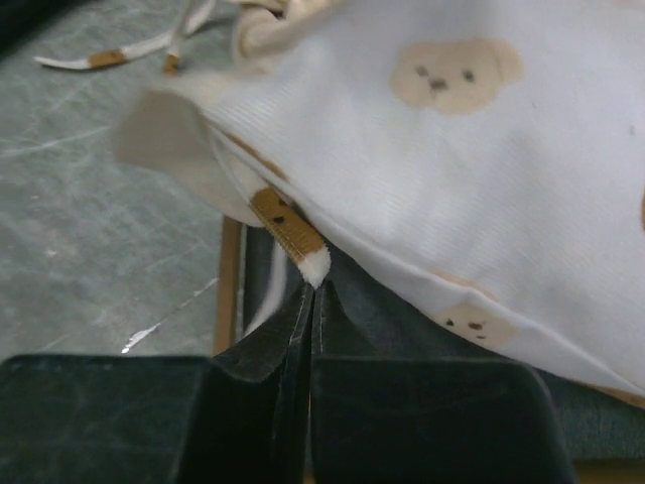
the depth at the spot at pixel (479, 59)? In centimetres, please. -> Looks like 12.9 cm.
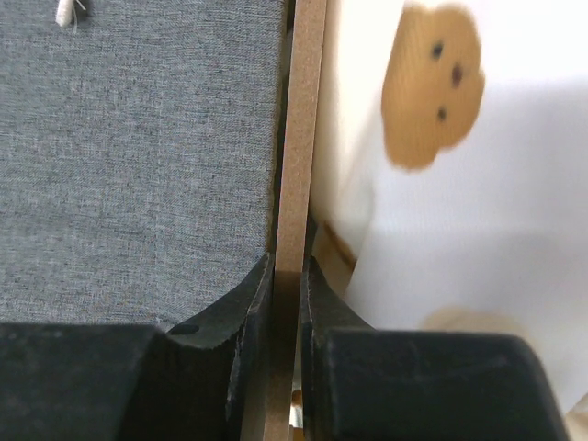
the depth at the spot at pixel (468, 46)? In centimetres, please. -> Looks like 13.3 cm.
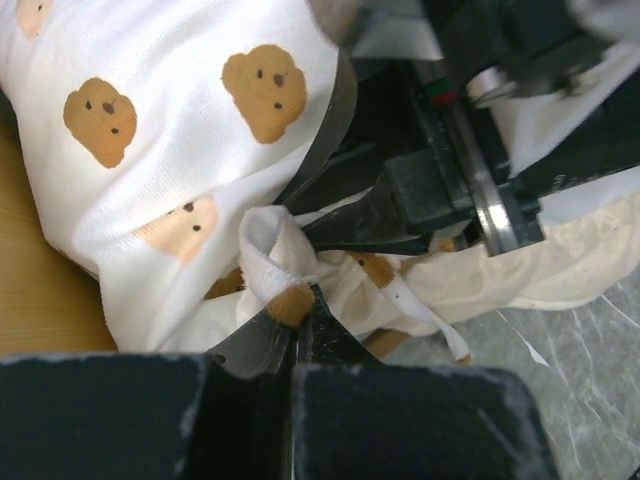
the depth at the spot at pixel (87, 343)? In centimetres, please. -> Looks like 17.5 cm.
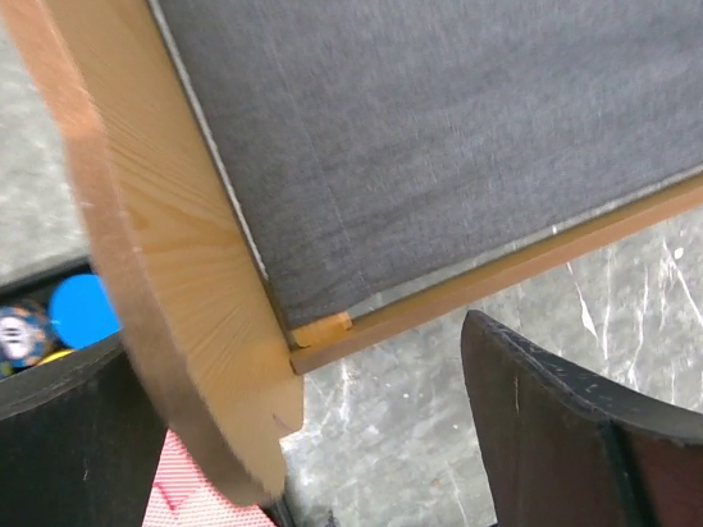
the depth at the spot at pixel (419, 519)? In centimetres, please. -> Looks like 37.1 cm.
